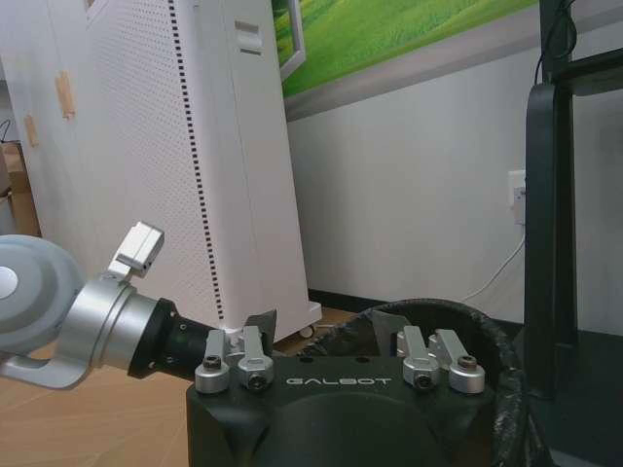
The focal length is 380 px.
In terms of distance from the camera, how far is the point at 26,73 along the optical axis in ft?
5.971

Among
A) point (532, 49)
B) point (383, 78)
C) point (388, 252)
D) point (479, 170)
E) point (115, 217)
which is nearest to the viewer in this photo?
point (532, 49)

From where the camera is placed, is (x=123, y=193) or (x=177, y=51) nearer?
(x=177, y=51)

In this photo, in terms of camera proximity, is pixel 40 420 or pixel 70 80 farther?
pixel 70 80

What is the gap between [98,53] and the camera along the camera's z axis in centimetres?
112.7

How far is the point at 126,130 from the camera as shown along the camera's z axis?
1098mm

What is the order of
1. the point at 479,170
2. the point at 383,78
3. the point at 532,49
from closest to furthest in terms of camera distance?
1. the point at 532,49
2. the point at 479,170
3. the point at 383,78

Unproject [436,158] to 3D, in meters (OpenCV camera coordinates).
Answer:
(0.335, -0.212, 0.998)

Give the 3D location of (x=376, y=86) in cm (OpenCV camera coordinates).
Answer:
(19.2, -43.5, 108.3)

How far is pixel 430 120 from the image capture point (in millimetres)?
989

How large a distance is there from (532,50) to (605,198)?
0.344 m

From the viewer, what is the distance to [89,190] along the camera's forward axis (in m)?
1.504

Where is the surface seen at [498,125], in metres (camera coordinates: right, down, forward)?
(0.438, -0.261, 0.876)

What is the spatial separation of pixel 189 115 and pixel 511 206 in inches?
30.20

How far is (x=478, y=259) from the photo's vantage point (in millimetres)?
974

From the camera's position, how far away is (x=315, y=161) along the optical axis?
130.4 centimetres

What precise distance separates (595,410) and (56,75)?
6.380ft

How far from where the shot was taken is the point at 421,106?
39.40 inches

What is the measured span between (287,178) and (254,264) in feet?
0.828

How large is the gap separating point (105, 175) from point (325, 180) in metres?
0.780

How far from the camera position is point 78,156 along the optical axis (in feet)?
4.985

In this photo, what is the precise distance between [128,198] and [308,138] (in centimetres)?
61.0

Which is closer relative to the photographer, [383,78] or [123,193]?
[383,78]
